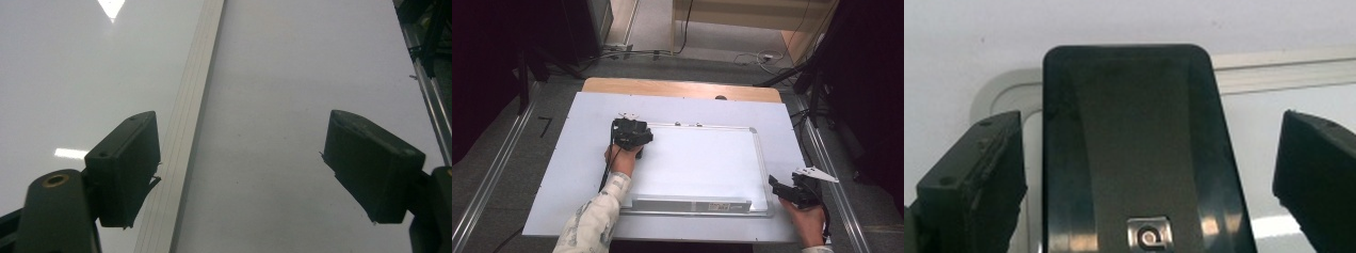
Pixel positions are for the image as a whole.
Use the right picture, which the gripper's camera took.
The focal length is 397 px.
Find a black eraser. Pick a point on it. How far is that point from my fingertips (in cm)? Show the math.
Where the fingertips would meet: pixel (1145, 140), depth ≈ 11.2 cm
Black eraser: pixel (1138, 215), depth ≈ 9.1 cm
Forward = object depth - fingertip depth = 9.1 - 11.2 = -2.1 cm
Right of the fingertips ≈ -0.3 cm
Down from the fingertips ≈ 1.7 cm
Distance = √(forward² + right² + down²) = √((-2.1)² + (-0.3)² + 1.7²) = 2.7 cm
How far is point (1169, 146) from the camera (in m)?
0.10
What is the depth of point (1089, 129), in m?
0.09
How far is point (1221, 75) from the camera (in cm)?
14.7
